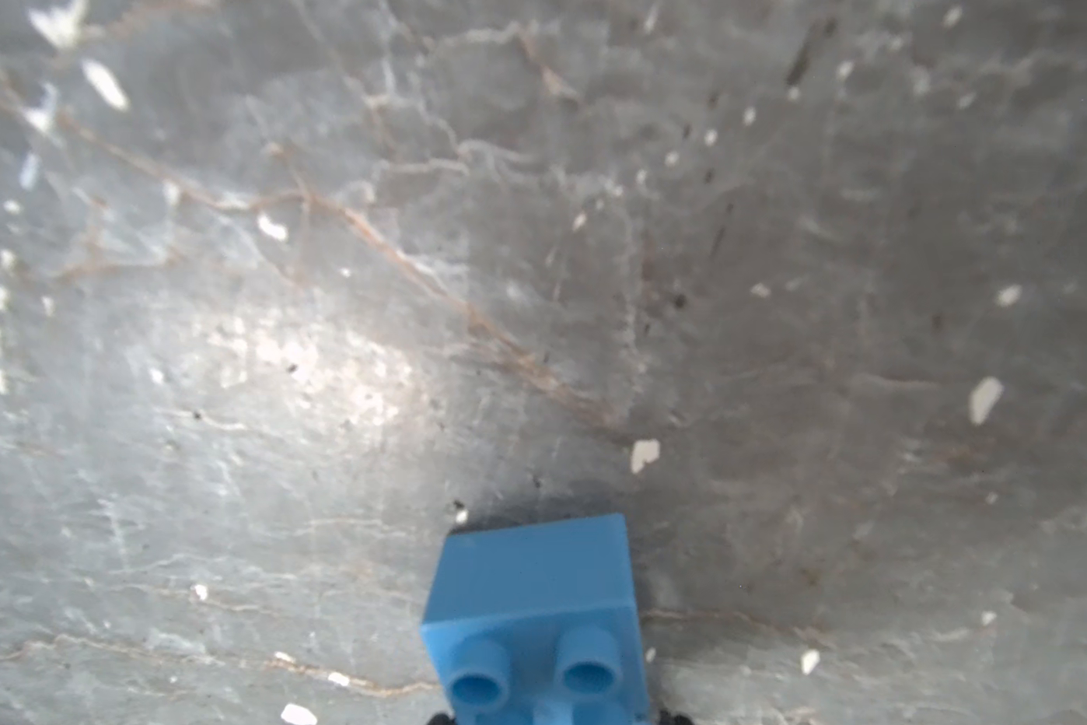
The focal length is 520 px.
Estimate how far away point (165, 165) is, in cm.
6.5
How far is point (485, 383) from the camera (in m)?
0.078
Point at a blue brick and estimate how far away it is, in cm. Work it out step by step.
Location: (529, 615)
Edges: (456, 713), (646, 689)
Apparent size = √((646 - 456)² + (713 - 689)²) = 192 px
Actual size ≈ 3.0 cm
Distance from the camera = focal length · actual size / apparent size = 520 · 3.0 / 192 = 8.1 cm
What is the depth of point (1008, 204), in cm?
6.6
